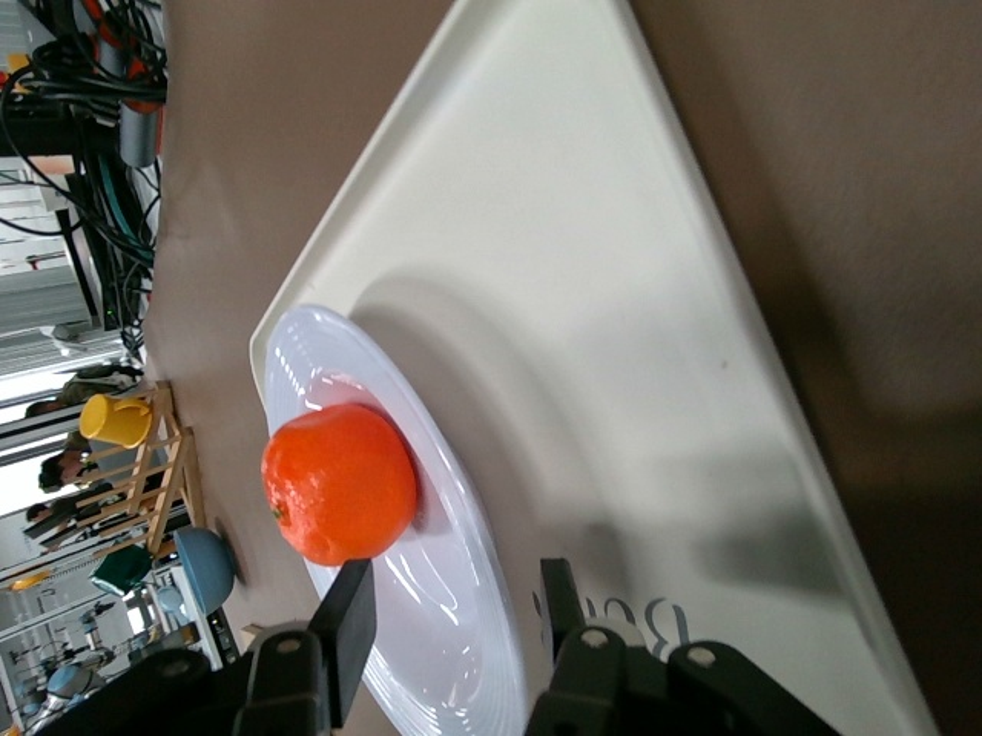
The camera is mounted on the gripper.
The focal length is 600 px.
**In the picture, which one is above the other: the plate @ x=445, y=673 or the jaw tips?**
the jaw tips

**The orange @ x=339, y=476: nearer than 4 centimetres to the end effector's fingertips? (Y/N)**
N

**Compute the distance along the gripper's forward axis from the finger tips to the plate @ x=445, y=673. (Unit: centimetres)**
11.8

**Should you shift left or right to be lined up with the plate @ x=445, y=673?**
left

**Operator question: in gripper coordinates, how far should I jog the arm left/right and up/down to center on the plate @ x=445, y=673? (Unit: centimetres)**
left by 1.3, then down by 10.6

